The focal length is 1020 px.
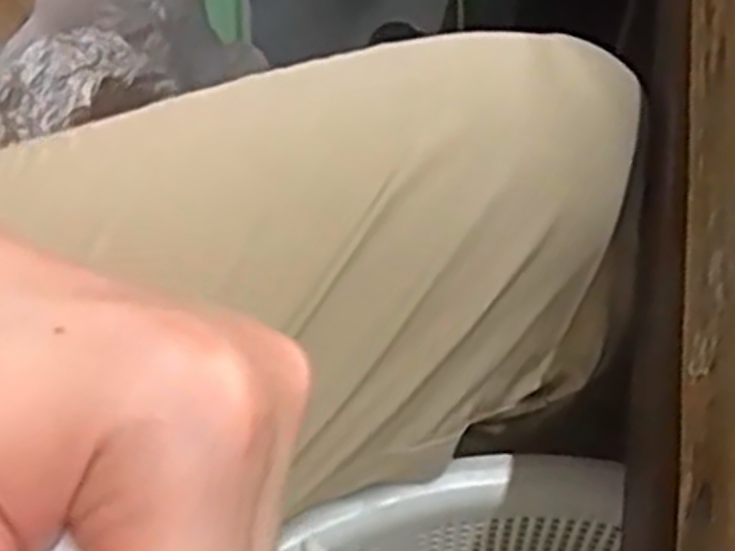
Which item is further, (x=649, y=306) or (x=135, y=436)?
(x=649, y=306)

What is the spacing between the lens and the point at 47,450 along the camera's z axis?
13.0 centimetres

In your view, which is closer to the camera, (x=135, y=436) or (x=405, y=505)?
(x=135, y=436)

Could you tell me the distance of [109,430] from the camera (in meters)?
0.130

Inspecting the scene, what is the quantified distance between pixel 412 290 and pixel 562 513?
0.415 ft

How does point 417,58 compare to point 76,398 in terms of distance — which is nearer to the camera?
point 76,398

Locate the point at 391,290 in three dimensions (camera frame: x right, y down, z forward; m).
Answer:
(0.007, 0.005, 0.310)

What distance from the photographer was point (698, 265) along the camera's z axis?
10.40 inches

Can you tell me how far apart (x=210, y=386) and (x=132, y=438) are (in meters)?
0.011

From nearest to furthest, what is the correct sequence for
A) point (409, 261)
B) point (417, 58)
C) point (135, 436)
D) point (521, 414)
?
point (135, 436) → point (409, 261) → point (417, 58) → point (521, 414)

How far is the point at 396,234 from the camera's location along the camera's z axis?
313mm

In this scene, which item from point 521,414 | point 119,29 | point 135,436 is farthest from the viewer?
point 119,29

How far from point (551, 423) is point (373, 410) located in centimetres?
10.1

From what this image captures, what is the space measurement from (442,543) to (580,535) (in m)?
0.053

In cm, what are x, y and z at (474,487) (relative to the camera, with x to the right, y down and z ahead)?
(3.9, 7.7, 37.0)

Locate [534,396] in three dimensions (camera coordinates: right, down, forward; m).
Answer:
(0.061, 0.044, 0.371)

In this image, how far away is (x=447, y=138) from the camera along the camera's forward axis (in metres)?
0.317

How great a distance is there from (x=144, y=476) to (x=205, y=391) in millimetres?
13

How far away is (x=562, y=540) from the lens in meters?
0.392

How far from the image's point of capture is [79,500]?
0.133 metres

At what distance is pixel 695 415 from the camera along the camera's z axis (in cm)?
24.2

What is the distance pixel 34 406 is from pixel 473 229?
0.189 m

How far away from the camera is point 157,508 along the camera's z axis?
0.430 feet
